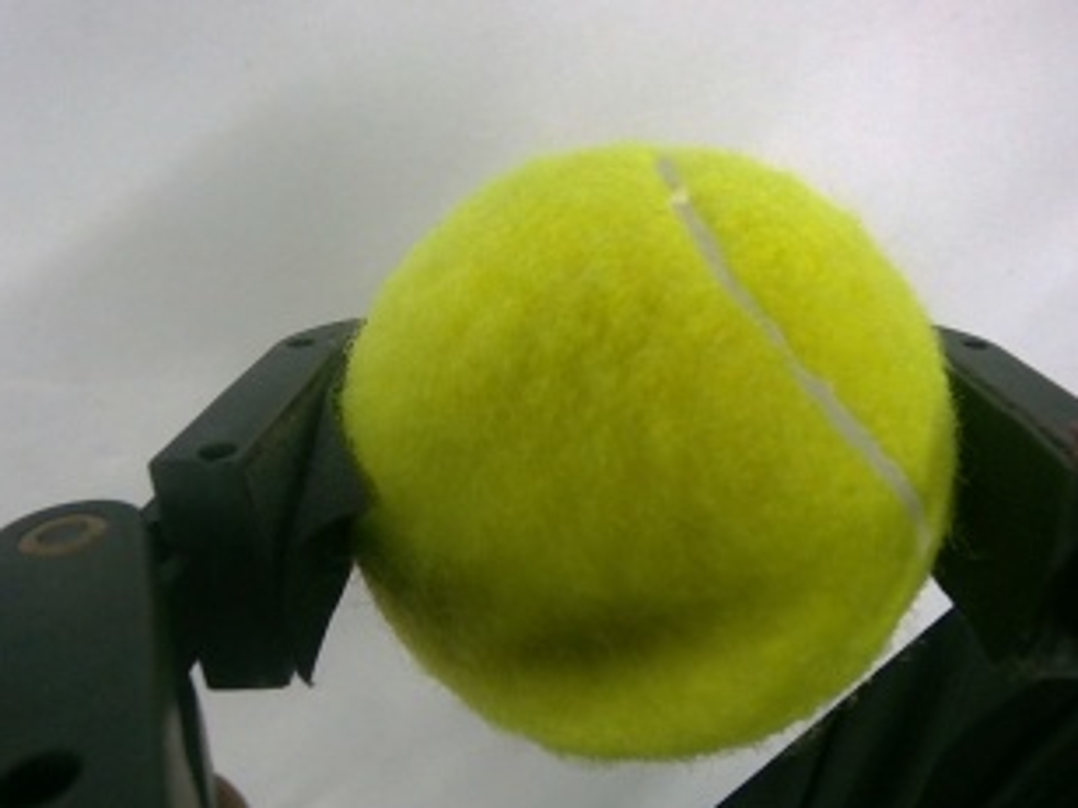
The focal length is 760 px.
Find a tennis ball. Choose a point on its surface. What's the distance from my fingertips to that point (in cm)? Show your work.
Where the fingertips would meet: at (628, 387), depth ≈ 10.8 cm
Tennis ball: at (649, 424), depth ≈ 5.4 cm
Forward = object depth - fingertip depth = 5.4 - 10.8 = -5.4 cm
Right of the fingertips ≈ -0.1 cm
Down from the fingertips ≈ 0.5 cm
Total distance = √(forward² + right² + down²) = √((-5.4)² + (-0.1)² + 0.5²) = 5.4 cm
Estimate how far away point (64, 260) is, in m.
0.131
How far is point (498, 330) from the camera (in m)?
0.057
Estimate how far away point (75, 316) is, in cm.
13.4
